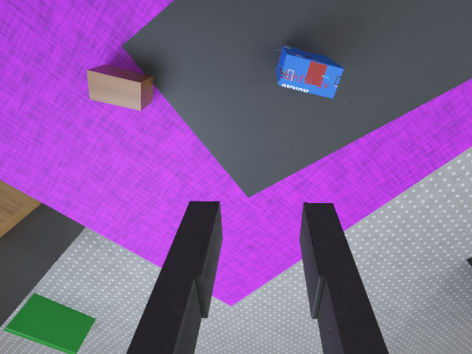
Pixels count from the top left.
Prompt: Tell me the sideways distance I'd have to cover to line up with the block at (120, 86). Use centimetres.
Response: 17.5 centimeters left

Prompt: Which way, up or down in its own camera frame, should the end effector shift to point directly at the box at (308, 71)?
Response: up

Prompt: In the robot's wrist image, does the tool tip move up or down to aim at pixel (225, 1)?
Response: up

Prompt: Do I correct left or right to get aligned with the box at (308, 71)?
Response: right

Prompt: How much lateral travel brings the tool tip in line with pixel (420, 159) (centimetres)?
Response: 25.0 centimeters right

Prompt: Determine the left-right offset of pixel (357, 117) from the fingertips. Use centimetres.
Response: 13.6 centimeters right

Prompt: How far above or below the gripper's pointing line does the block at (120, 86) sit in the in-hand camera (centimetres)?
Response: 0.3 centimeters up

